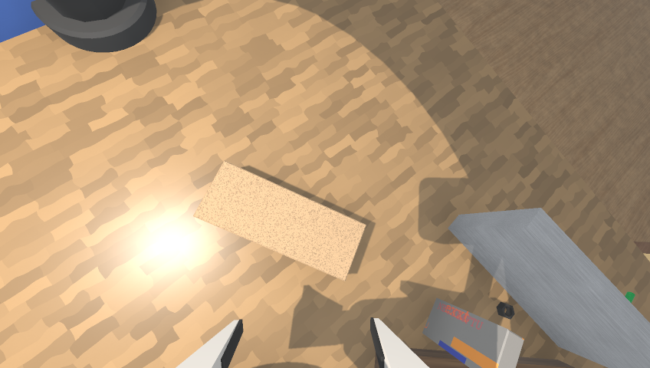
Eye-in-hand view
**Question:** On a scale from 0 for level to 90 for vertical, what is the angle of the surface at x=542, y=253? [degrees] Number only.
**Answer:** 90

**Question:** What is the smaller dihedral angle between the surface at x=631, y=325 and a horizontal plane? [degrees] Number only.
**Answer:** 0

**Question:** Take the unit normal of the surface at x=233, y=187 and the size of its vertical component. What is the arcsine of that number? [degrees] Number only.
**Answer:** 90

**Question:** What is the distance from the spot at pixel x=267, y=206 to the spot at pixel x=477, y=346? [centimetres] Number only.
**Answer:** 18

